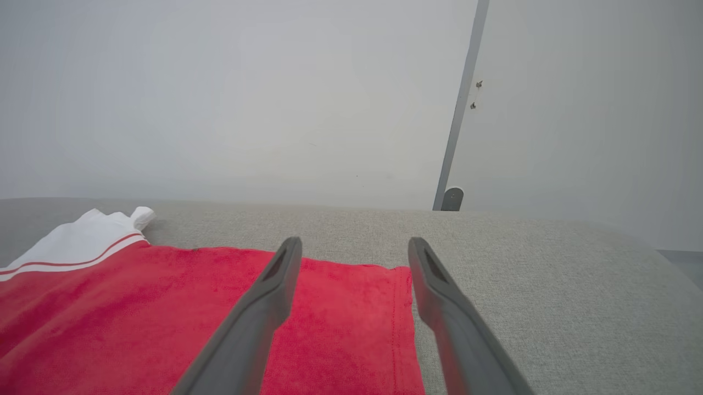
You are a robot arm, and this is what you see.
what depth is pixel (530, 48) at
441 mm.
what depth is pixel (172, 357) at
192 mm.
what depth is pixel (355, 281) at
241 mm.
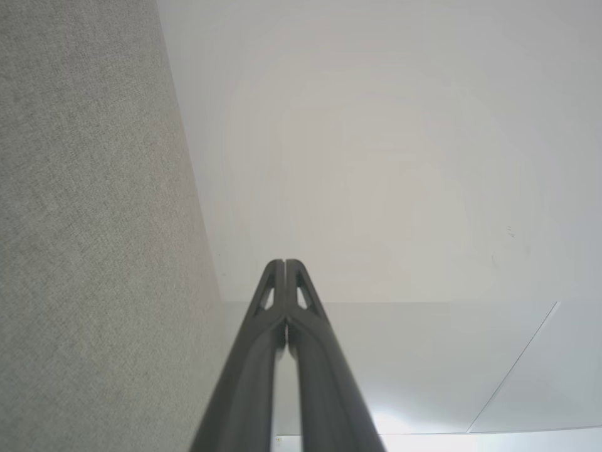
what depth is pixel (446, 189) at
476 mm.
what depth is pixel (443, 188) at
475 mm.
what depth is pixel (54, 63) at
164 mm.
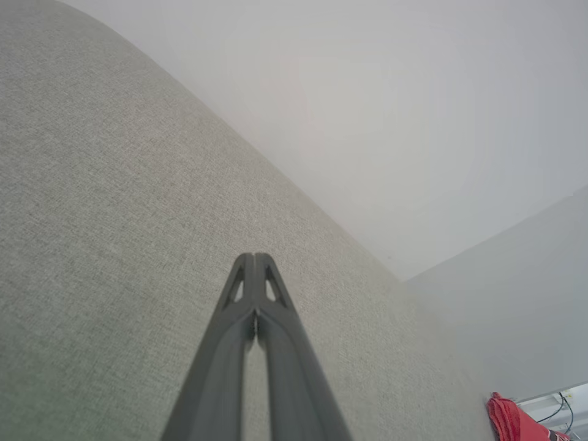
what depth is pixel (221, 330) at
72 mm.
what depth is pixel (305, 234) at
360 mm.
what depth is pixel (82, 397) at
124 mm.
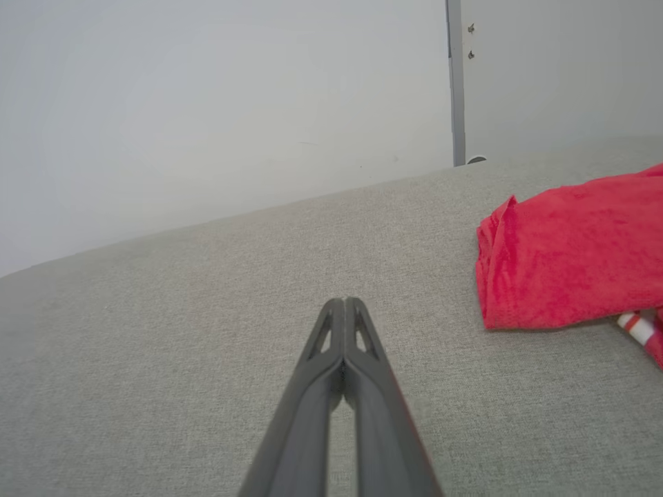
what depth is pixel (256, 417) at
200 mm.
what depth is pixel (417, 228) at
310 mm.
what depth is pixel (463, 422) at
168 mm.
